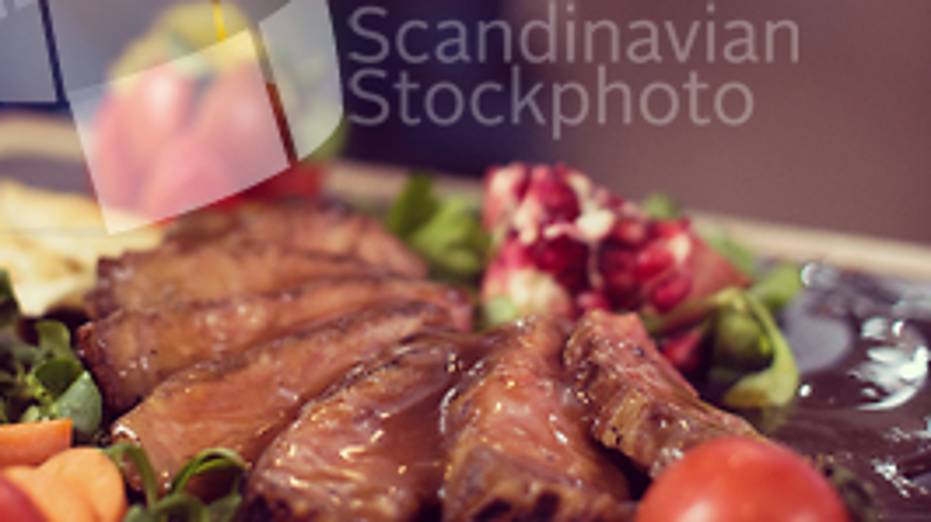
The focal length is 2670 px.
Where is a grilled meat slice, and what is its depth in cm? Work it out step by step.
Pixel: (232, 327)
Edges: (85, 359), (456, 289)
Span in pixels = sqrt((456 - 85)^2 + (359 - 289)^2) = 378 px
True span ≈ 6.8 cm
Distance from the camera = focal length * true span / span in pixels = 2670 * 6.8 / 378 = 48.0 cm
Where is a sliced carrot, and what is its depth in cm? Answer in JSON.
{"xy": [78, 502], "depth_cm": 41.1}
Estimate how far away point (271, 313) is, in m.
0.485
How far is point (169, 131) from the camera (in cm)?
57.0
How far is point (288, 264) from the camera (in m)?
0.508
